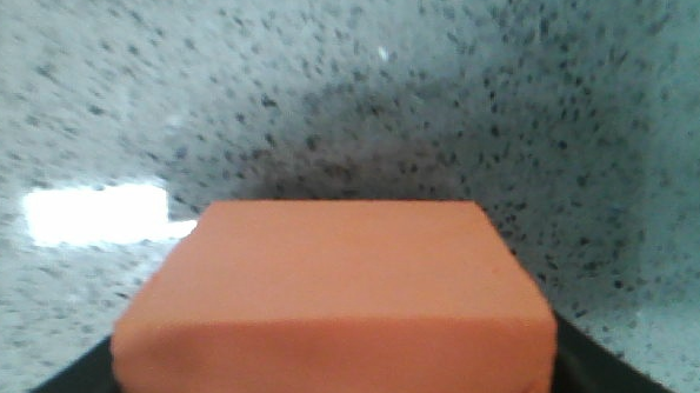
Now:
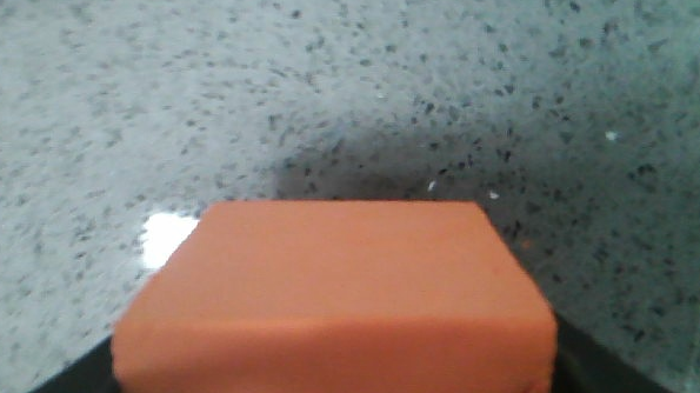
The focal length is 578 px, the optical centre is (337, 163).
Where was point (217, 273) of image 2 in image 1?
moved
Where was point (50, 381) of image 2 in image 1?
on the gripper
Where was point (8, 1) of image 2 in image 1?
out of view
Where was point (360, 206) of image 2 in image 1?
moved
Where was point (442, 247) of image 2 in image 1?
moved
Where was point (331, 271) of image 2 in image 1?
moved
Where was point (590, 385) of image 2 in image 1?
on the gripper
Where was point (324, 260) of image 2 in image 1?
moved
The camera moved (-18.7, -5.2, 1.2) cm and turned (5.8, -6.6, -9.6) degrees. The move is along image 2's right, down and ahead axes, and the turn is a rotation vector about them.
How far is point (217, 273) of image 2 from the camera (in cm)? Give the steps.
Same point in image 1: it moved, so can't triangulate
Depth ~ 9.0 cm
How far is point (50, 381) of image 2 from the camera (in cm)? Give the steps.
Same point in image 1: it moves with the camera, so can't triangulate
Depth ~ 7.6 cm
